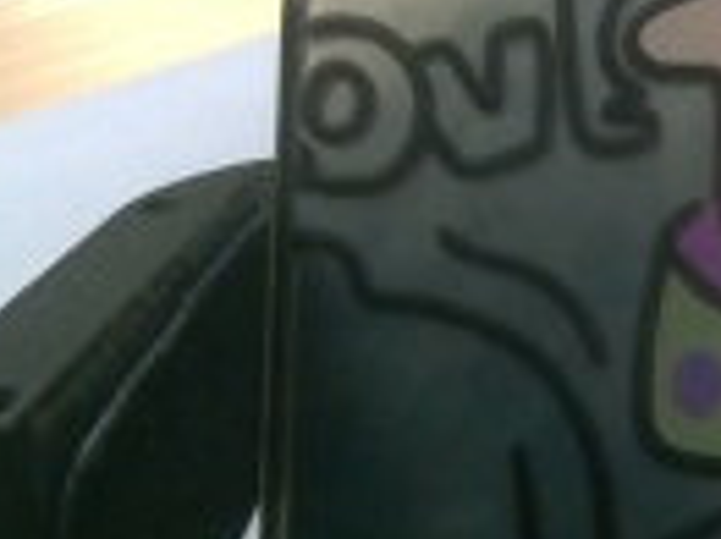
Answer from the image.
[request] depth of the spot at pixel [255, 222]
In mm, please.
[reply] Around 88 millimetres.
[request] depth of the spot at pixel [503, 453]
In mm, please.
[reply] Around 82 millimetres.
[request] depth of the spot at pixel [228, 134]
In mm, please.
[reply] Around 298 millimetres.
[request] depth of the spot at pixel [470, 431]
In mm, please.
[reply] Around 83 millimetres.
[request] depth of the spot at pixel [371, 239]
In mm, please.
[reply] Around 85 millimetres.
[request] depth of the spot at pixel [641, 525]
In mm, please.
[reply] Around 80 millimetres.
